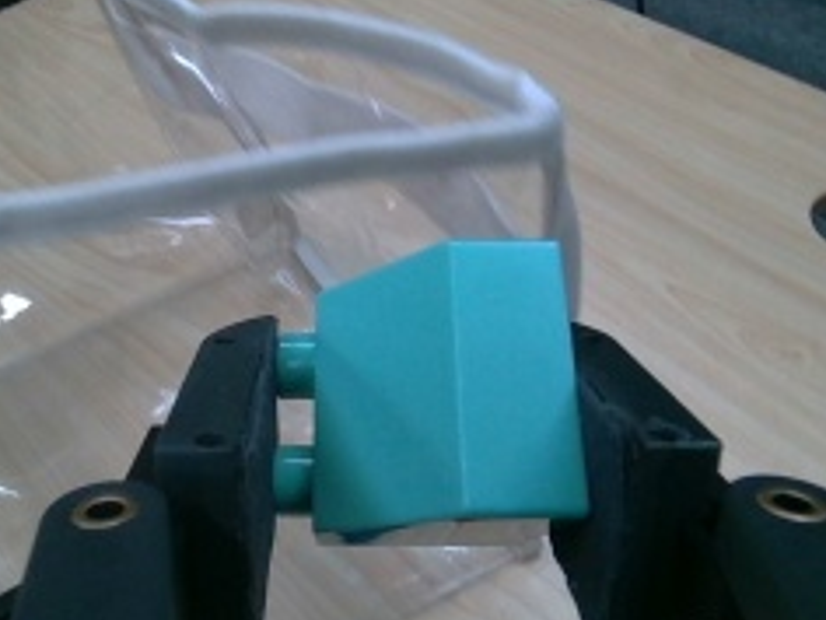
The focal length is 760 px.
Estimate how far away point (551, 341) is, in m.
0.088
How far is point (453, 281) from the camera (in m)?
0.089
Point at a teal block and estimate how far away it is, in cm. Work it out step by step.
Pixel: (449, 387)
Edges: (433, 245), (452, 521)
Apparent span = √((452 - 433)² + (521 - 245)²) = 277 px
Real span ≈ 3.2 cm
Depth = focal length · real span / apparent span = 760 · 3.2 / 277 = 8.8 cm
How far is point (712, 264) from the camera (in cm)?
37.0
